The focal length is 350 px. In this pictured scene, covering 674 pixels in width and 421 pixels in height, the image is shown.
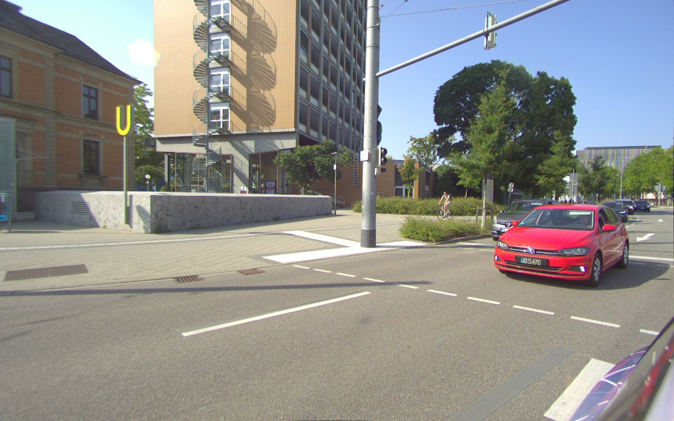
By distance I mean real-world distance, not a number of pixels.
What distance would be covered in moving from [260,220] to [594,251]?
1420cm

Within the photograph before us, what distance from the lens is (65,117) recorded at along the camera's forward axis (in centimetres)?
2546

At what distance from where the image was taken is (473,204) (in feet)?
95.1

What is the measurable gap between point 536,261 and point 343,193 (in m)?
31.5

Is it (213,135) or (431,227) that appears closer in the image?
(431,227)

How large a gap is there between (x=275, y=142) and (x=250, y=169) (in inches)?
163

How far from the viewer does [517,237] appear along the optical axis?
6880mm

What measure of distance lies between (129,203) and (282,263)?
304 inches

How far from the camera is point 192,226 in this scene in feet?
45.6

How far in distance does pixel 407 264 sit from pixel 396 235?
5.55 metres

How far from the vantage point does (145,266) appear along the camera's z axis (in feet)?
25.1

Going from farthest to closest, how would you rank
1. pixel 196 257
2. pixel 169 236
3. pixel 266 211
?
pixel 266 211 → pixel 169 236 → pixel 196 257

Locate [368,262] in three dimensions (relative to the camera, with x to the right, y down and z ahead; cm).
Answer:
(87, 133, 853)

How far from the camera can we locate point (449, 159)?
16263 mm

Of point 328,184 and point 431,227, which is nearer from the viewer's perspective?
point 431,227

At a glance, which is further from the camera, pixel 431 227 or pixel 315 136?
pixel 315 136

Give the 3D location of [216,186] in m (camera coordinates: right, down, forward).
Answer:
(-12.03, -1.95, 36.05)

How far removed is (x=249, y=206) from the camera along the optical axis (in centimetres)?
1704

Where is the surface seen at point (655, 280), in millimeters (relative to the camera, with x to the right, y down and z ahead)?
(6045, 1327, 6528)

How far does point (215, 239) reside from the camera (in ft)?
37.3

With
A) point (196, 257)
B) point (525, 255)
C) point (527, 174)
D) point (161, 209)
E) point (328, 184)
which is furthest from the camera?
point (527, 174)

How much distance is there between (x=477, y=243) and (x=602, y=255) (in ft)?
20.0

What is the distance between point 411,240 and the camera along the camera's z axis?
12.7 metres
